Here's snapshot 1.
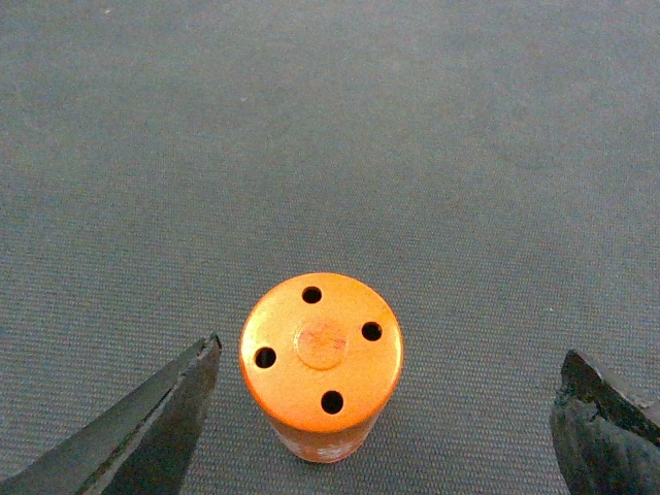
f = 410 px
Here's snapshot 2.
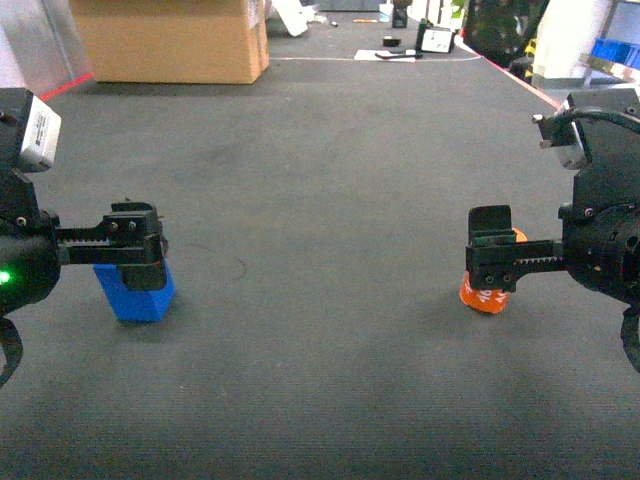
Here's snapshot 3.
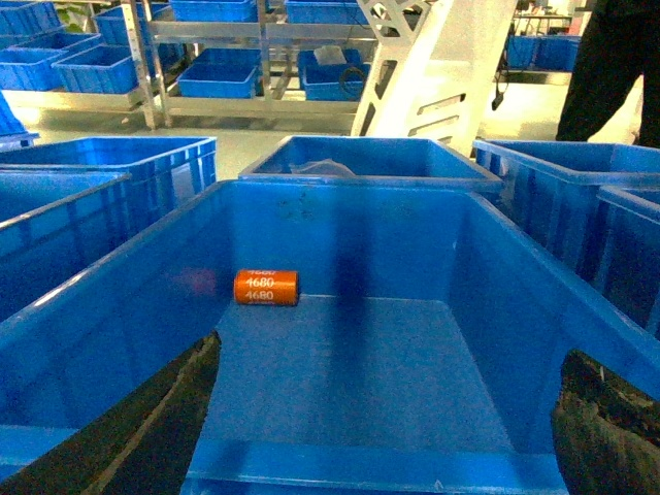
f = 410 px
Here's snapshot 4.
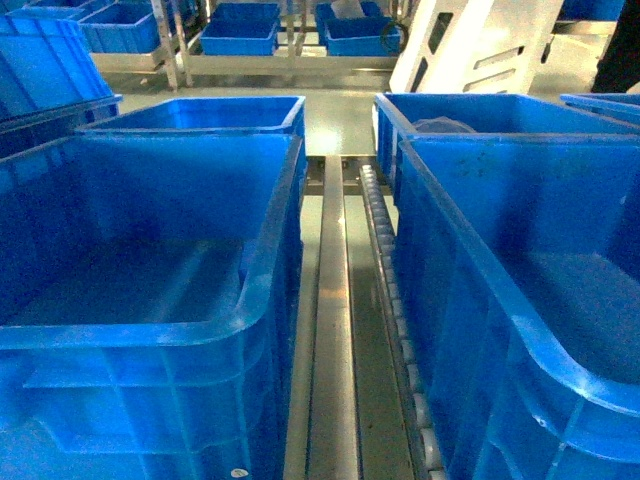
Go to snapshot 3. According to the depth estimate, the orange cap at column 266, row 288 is 520 mm from the camera.
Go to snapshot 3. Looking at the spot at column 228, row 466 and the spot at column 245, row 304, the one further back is the spot at column 245, row 304.
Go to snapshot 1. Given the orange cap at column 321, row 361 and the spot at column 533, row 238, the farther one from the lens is the spot at column 533, row 238.
